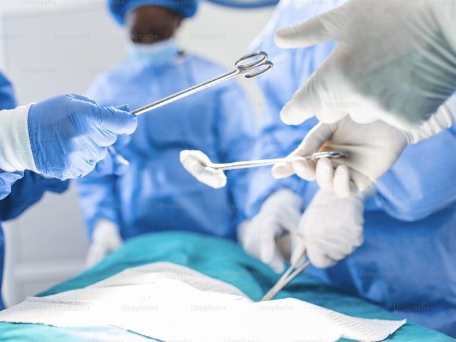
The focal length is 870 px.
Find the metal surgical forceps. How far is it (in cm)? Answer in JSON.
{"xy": [241, 68], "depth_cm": 120.1}
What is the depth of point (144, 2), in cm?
193.4
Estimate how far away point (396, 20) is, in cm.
111.8
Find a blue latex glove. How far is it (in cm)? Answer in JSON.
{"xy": [74, 134], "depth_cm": 116.1}
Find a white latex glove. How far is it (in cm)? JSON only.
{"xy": [359, 149], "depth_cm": 129.8}
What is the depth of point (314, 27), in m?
1.167
